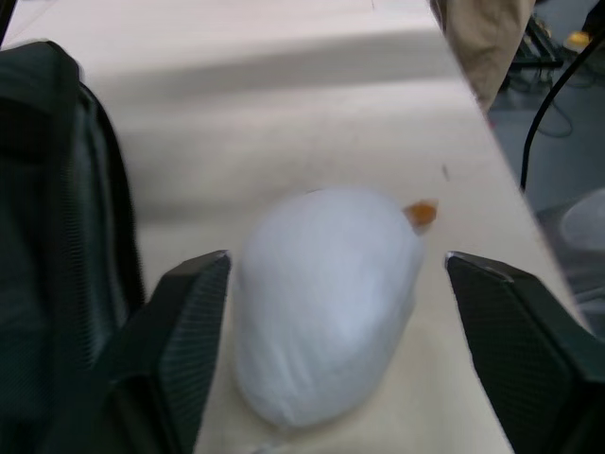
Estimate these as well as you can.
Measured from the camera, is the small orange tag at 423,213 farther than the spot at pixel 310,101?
No.
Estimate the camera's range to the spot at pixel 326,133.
Roughly 20.1 centimetres.
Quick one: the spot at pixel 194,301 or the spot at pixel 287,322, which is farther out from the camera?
The spot at pixel 287,322.
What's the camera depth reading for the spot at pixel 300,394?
Roughly 9.3 centimetres.
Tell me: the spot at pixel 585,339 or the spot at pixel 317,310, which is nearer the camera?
The spot at pixel 585,339.
